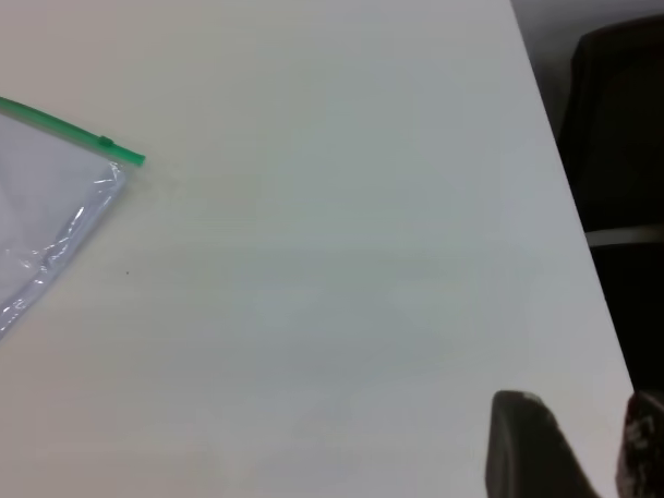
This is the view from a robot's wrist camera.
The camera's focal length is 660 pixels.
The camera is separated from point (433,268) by 54.0 centimetres.
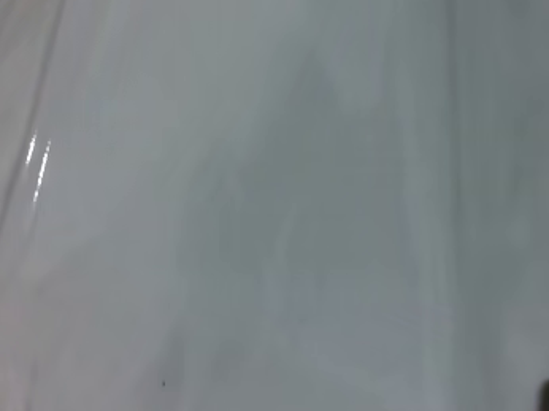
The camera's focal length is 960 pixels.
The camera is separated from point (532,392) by 15.6 centimetres.
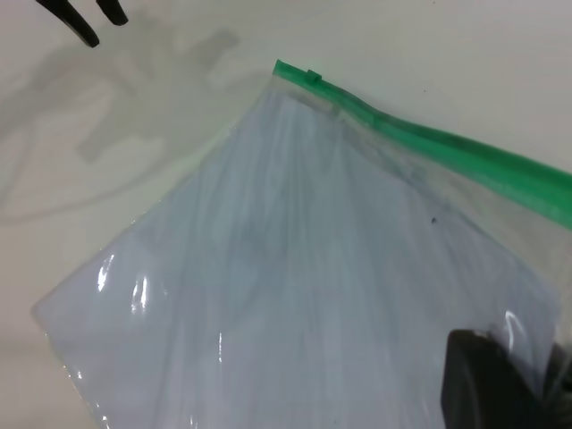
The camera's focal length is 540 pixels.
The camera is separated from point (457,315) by 27.2 centimetres.
